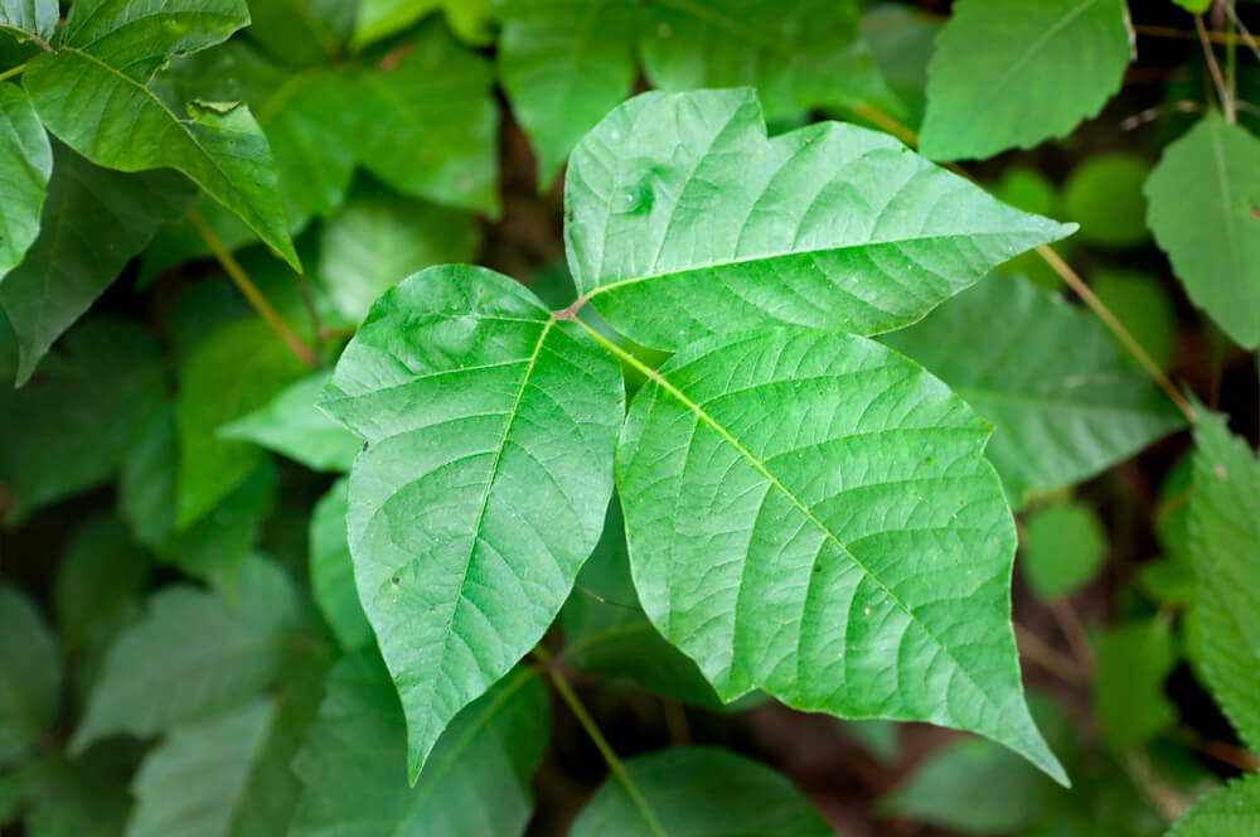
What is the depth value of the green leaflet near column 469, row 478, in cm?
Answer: 17.6 centimetres or so.
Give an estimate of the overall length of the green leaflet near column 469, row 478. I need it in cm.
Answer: Approximately 8.3 centimetres.
